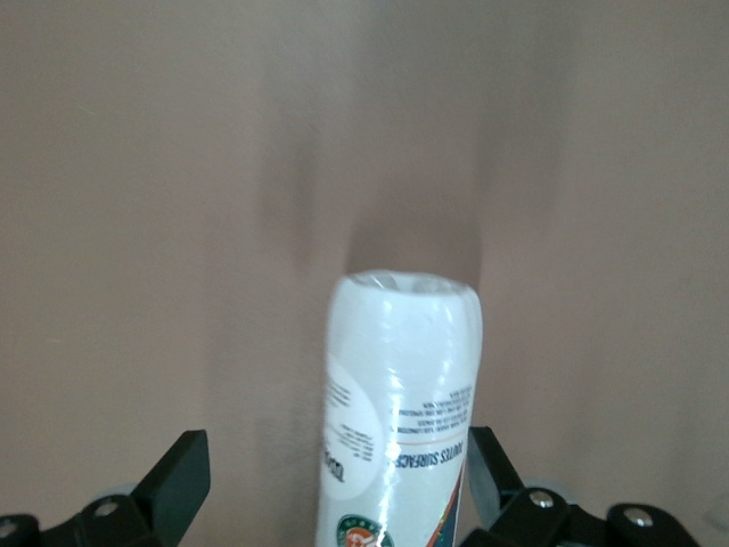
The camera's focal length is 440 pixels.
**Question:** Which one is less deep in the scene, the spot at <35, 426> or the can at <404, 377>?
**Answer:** The can at <404, 377>

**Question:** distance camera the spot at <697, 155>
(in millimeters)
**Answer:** 241 millimetres

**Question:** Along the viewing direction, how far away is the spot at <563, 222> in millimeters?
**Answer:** 248 millimetres

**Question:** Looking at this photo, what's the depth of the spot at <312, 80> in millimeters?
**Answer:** 238 millimetres

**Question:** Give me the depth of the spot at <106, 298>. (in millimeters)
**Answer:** 259 millimetres

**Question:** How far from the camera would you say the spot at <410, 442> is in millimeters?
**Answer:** 196 millimetres

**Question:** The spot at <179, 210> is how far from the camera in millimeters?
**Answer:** 250 millimetres

